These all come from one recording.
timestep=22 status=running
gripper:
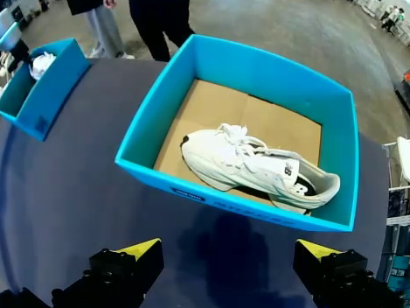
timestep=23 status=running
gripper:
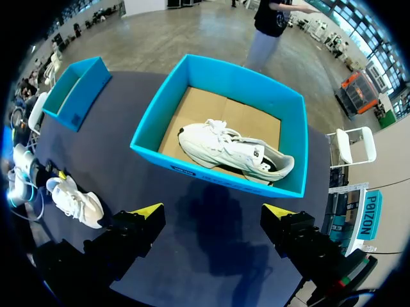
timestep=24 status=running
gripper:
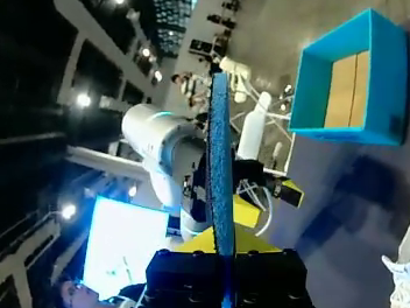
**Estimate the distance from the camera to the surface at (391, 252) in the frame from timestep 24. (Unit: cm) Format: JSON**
{"answer_cm": 39.1}

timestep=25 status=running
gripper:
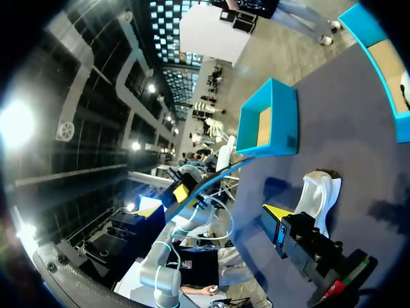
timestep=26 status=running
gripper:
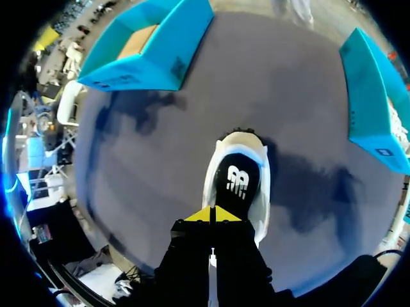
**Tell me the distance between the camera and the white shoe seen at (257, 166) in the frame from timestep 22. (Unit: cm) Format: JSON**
{"answer_cm": 27.9}

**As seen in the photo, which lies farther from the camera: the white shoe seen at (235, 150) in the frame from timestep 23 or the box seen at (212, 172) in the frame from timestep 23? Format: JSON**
{"answer": "white shoe"}

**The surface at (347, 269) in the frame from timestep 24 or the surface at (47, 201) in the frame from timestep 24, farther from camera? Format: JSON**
{"answer": "surface at (47, 201) in the frame from timestep 24"}

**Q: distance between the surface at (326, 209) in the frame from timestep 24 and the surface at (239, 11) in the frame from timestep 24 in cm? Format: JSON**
{"answer_cm": 761.3}

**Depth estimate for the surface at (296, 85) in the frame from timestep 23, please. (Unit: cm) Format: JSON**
{"answer_cm": 165.6}

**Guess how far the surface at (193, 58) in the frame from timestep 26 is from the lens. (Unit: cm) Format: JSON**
{"answer_cm": 26.0}

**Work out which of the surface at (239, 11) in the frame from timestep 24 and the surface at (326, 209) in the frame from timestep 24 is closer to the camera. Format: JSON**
{"answer": "surface at (326, 209) in the frame from timestep 24"}

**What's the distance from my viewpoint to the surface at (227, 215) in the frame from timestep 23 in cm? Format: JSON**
{"answer_cm": 34.4}

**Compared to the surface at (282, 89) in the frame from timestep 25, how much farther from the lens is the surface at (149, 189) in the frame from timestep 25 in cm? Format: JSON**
{"answer_cm": 601.1}

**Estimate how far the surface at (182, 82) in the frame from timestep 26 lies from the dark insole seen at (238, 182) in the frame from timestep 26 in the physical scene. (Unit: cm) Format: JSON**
{"answer_cm": 24.6}

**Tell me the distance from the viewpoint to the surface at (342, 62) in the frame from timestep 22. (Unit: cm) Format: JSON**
{"answer_cm": 169.7}

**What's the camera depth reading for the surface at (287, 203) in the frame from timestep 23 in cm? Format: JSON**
{"answer_cm": 37.1}

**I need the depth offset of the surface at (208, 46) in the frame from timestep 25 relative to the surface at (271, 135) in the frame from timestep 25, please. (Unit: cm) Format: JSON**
{"answer_cm": 380.1}

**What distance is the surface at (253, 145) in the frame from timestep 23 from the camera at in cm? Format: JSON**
{"answer_cm": 29.4}

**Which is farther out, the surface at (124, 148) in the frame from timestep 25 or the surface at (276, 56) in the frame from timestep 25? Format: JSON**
{"answer": "surface at (124, 148) in the frame from timestep 25"}

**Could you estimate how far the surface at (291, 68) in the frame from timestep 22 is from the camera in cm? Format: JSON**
{"answer_cm": 32.3}

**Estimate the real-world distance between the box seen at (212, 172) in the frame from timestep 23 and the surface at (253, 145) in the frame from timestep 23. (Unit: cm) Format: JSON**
{"answer_cm": 12.6}

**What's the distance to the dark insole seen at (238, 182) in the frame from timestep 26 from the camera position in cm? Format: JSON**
{"answer_cm": 18.0}

